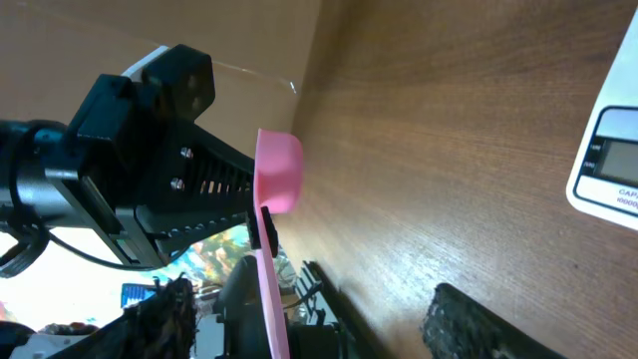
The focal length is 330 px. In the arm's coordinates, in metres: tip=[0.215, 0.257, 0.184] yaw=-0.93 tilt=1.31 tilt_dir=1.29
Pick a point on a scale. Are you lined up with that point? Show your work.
Scale: pixel (603, 178)
Spot straight below the gripper: right of the picture
Error right in the picture ≈ 0.007 m, after correcting for the viewing angle (in raw pixels, the point is left of the landing spot)
Error up in the picture ≈ 0.073 m
Picture right, in the arm's axes = (cos(yaw), sin(yaw)) = (cos(-0.93), sin(-0.93)) = (0.598, -0.802)
Picture up, in the arm's axes = (-sin(yaw), cos(yaw)) = (0.802, 0.598)
Move = error right · picture right + error up · picture up = 0.007 · (0.598, -0.802) + 0.073 · (0.802, 0.598) = (0.063, 0.038) m
Target = tip + move = (0.215, 0.257) + (0.063, 0.038) = (0.278, 0.295) m
Length of the move = √(0.063² + 0.038²) = 0.074 m
Lined up (within 0.02 m)? 0.074 ≥ 0.02, so no
